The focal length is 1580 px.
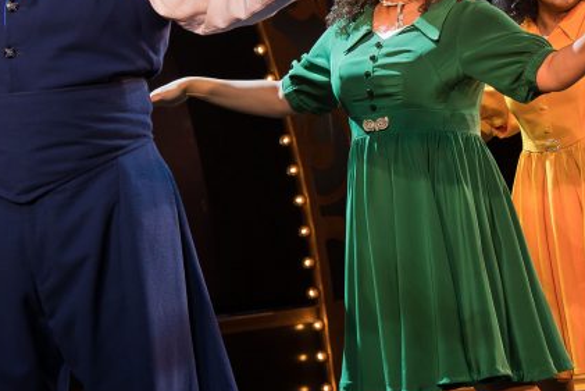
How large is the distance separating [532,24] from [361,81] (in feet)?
2.80

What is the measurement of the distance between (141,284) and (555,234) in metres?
1.46

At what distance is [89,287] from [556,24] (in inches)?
67.0

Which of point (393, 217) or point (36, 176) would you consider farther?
point (393, 217)

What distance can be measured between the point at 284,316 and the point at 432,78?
11.0ft

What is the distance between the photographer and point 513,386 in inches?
129

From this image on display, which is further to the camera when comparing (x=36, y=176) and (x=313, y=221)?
(x=313, y=221)

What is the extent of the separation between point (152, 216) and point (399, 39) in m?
0.85

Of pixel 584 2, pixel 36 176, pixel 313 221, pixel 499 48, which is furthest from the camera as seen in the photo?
pixel 313 221

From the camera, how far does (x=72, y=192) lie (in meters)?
2.73

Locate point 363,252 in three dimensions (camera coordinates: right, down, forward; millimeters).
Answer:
(150, 120, 3356)

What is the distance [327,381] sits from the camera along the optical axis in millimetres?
6585

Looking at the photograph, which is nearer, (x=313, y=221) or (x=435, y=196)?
(x=435, y=196)

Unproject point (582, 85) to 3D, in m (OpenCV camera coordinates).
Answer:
(0.72, -0.27, 3.89)

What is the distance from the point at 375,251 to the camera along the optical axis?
333 cm

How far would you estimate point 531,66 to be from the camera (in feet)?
10.5

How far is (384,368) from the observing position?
3.29m

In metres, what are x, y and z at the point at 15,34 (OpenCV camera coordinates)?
(-0.48, -0.28, 2.74)

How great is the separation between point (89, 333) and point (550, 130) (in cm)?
157

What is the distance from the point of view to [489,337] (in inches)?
126

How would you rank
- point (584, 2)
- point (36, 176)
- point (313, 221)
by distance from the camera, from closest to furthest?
1. point (36, 176)
2. point (584, 2)
3. point (313, 221)

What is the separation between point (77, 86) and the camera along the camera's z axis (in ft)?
8.96

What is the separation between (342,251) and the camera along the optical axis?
6.54m
